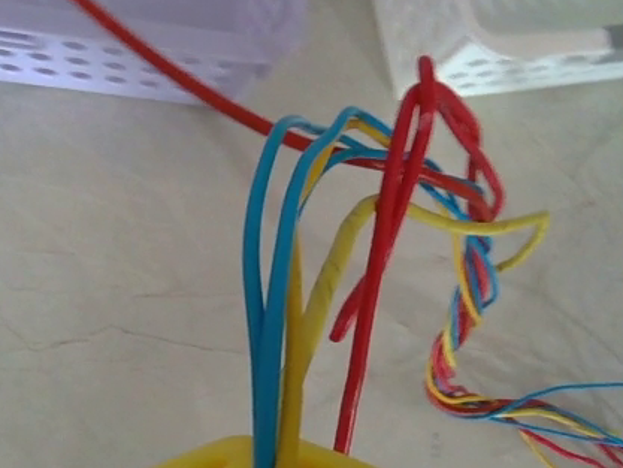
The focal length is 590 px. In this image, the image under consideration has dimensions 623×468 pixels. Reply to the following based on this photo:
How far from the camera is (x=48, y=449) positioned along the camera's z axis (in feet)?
0.776

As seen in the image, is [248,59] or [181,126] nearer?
[248,59]

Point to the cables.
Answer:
(380, 259)

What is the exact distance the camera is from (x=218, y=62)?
0.749ft

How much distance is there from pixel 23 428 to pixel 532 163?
0.286m

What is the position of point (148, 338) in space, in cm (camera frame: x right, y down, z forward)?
(-7.3, 4.7, 25.7)

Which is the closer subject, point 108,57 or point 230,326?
point 108,57

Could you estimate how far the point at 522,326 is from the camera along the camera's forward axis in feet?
1.024

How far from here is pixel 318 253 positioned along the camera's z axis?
28.8cm

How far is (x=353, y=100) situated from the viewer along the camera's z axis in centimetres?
30.8

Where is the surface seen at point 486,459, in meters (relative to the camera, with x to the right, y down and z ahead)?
(0.085, 0.110, 0.293)

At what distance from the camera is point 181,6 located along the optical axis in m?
0.288

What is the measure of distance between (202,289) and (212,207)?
39 millimetres

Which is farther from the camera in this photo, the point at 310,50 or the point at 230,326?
the point at 310,50

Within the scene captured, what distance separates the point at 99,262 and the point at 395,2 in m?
0.189

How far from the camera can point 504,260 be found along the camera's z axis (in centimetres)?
31.6

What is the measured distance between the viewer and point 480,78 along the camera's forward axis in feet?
0.961

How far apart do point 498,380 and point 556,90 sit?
0.546ft
